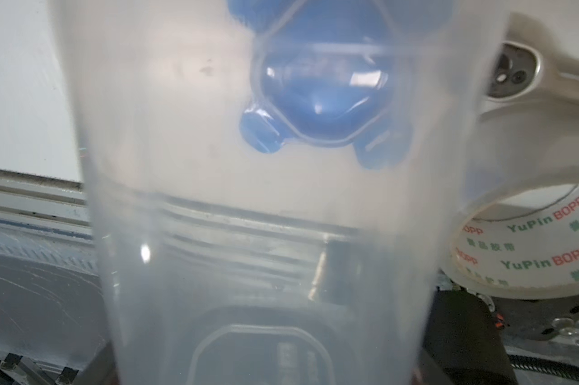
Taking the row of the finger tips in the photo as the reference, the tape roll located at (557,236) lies above it.
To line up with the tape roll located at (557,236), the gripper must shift right.
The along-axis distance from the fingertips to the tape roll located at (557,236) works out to 7 centimetres.
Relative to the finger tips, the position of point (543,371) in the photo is lower.
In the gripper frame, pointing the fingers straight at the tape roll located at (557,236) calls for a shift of 17 centimetres to the right and 3 centimetres down.
